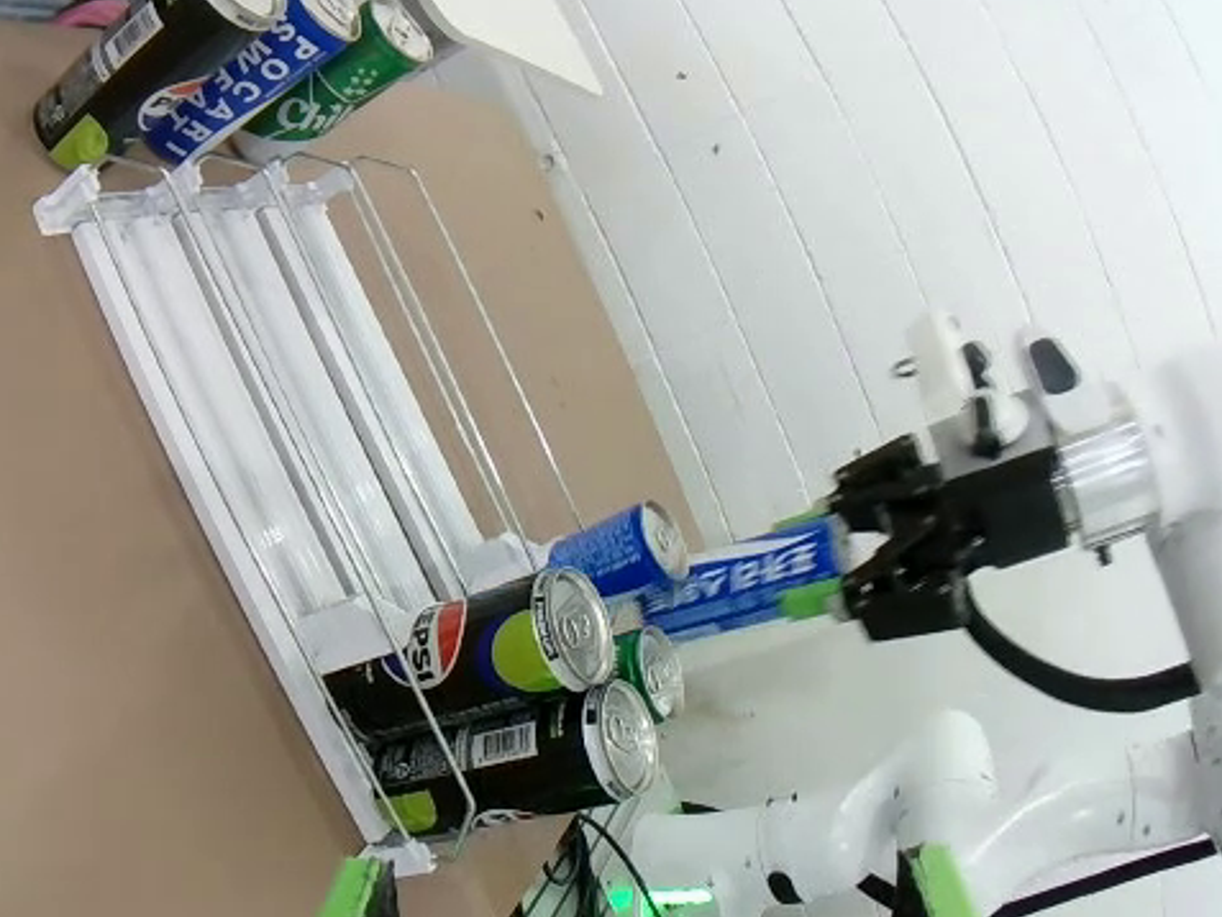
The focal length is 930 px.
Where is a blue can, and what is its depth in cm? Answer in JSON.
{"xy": [631, 549], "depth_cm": 51.9}
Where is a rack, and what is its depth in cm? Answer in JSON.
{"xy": [272, 370], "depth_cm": 47.0}
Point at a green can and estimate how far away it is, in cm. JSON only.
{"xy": [393, 47], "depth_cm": 45.6}
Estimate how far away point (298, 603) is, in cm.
46.0
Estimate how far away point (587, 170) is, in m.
1.90
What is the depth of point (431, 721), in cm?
41.3
